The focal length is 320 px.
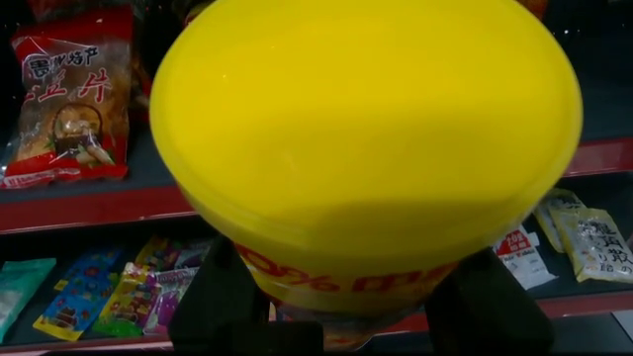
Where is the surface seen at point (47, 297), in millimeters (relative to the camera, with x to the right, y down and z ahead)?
(-705, 289, 832)

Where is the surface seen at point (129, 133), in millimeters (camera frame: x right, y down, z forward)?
(-281, -79, 474)

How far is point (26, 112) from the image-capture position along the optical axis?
0.442 meters

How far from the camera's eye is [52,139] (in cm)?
41.9

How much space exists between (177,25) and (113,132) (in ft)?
0.726

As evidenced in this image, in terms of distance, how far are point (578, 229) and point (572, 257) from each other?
78 millimetres

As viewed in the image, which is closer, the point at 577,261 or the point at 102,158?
the point at 102,158

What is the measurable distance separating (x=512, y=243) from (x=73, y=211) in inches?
31.60

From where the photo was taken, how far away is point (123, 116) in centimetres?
45.4

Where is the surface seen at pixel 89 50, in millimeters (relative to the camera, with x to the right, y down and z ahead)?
(-325, -193, 452)

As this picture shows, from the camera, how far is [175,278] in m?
0.735

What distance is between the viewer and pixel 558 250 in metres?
0.724

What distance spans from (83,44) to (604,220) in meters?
1.092

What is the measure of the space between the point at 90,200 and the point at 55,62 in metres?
0.219

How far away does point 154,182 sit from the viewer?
400 mm

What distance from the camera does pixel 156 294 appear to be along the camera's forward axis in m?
0.726

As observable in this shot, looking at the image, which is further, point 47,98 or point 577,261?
point 577,261

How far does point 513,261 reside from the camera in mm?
686

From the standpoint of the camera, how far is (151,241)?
2.784 feet

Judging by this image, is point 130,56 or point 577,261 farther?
point 577,261

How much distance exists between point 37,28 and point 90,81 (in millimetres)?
137
